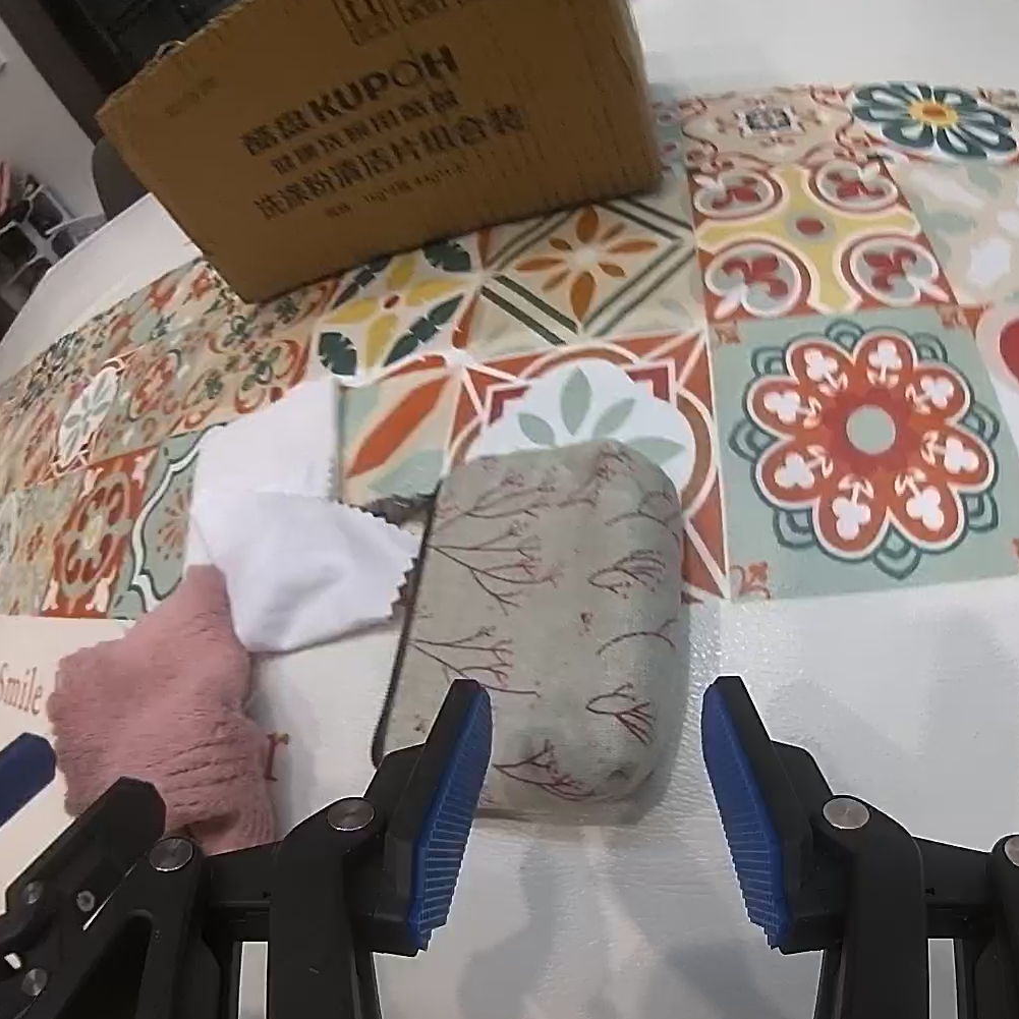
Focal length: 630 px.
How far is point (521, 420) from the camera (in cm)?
20.5
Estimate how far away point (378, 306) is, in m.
0.261
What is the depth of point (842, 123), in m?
0.246
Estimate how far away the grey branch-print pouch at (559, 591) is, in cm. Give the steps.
True span ≈ 9.9 cm
Edge pixels: (508, 816), (594, 441)
Span in pixels = √((594 − 508)² + (816 − 441)²) = 385 px
Distance from the camera = focal length × true span / span in pixels = 630 × 9.9 / 385 = 16.2 cm
